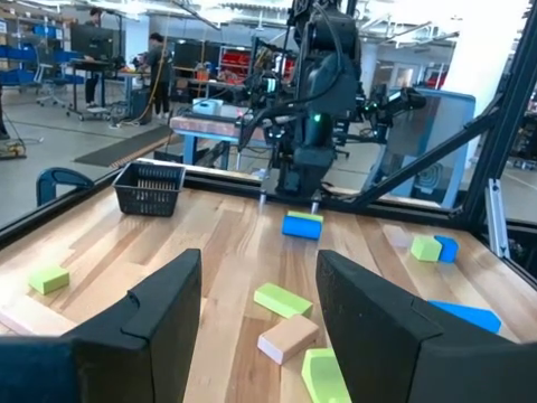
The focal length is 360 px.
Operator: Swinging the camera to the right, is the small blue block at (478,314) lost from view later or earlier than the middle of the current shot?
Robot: Later.
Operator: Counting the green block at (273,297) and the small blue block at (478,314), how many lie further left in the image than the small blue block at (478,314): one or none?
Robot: One.
